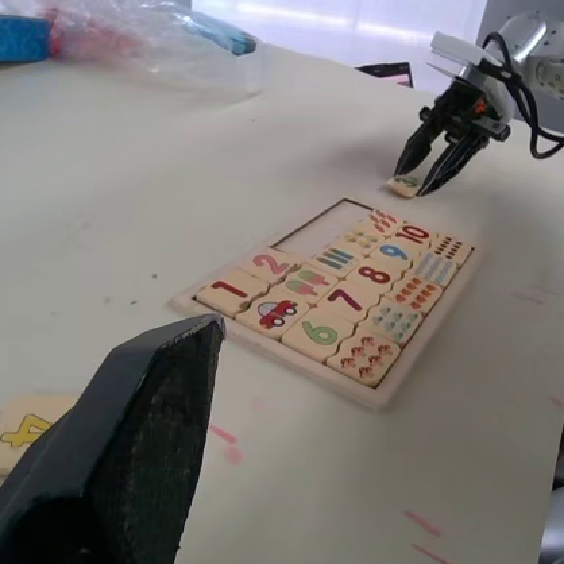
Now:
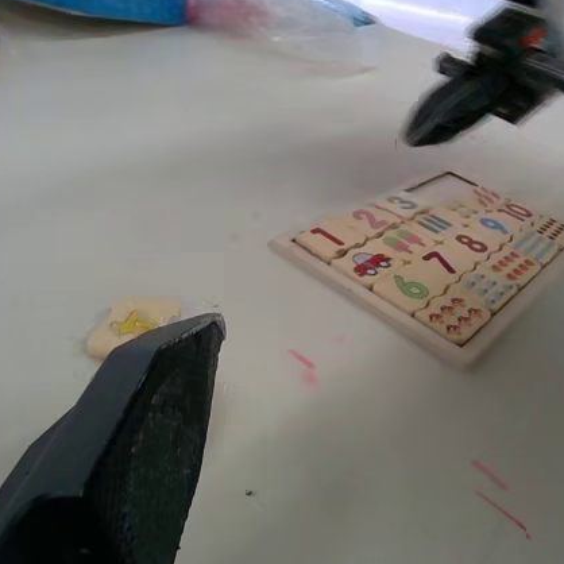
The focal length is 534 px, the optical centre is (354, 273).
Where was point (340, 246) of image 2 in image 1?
[244, 298]
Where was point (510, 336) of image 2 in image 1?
[422, 369]
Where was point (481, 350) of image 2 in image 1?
[395, 389]
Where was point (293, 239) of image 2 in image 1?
[193, 297]
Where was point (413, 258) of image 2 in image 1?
[319, 300]
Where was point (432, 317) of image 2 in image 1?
[344, 362]
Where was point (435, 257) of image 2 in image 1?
[340, 295]
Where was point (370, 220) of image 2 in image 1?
[271, 265]
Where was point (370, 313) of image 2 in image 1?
[283, 368]
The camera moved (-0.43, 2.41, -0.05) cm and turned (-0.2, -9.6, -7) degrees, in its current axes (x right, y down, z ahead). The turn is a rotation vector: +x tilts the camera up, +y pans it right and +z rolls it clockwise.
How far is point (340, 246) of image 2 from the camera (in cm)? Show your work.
In image 1: (244, 298)
Lens distortion: small
Without the rotation = (244, 298) rotated by (0.2, 9.6, 7) degrees = (333, 288)
Disparity in y = 288 - 246 = 42 px
Pixels from centre = 288 - 273 = 15 px
Depth = (focal length · move down - pixels from centre · move ahead) / disparity = (534 · 2.41 - 15 · (-0.05)) / 42 = (1286.94 - (-0.75)) / 42 = 1287.69 / 42 = 30.7 cm
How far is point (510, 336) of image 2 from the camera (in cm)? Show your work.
In image 1: (422, 369)
Lens distortion: small
Without the rotation = (422, 369) rotated by (0.2, 9.6, 7) degrees = (503, 384)
Disparity in y = 384 - 336 = 48 px
Pixels from centre = 384 - 273 = 111 px
Depth = (focal length · move down - pixels from centre · move ahead) / disparity = (534 · 2.41 - 111 · (-0.05)) / 48 = (1286.94 - (-5.55)) / 48 = 1292.49 / 48 = 26.9 cm
